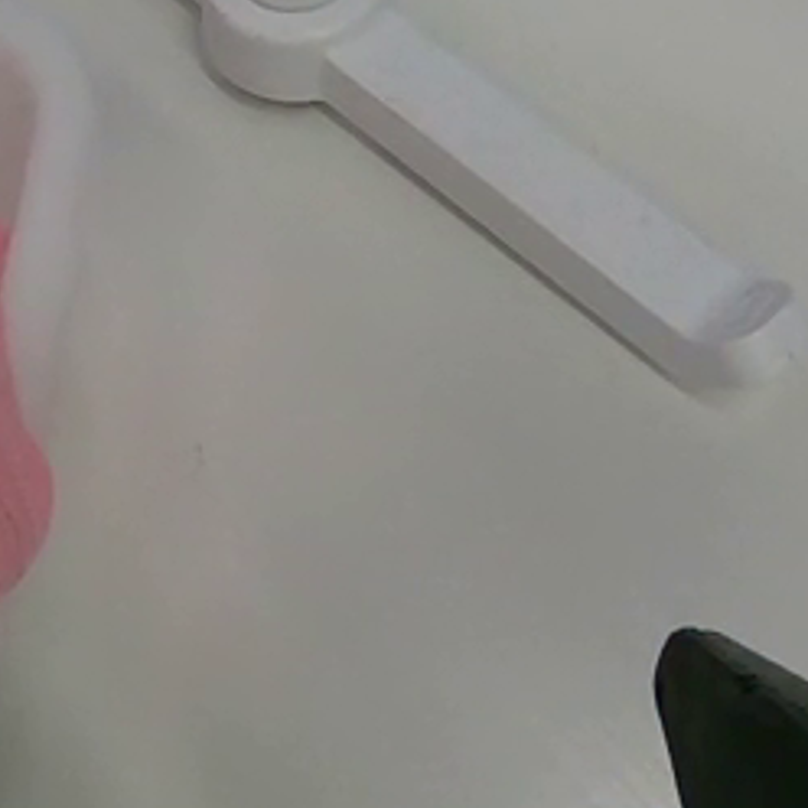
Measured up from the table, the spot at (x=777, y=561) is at 0.0 centimeters.
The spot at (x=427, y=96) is 2.1 centimeters above the table.
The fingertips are 19.2 centimeters off the table.
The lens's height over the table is 33.8 centimeters.
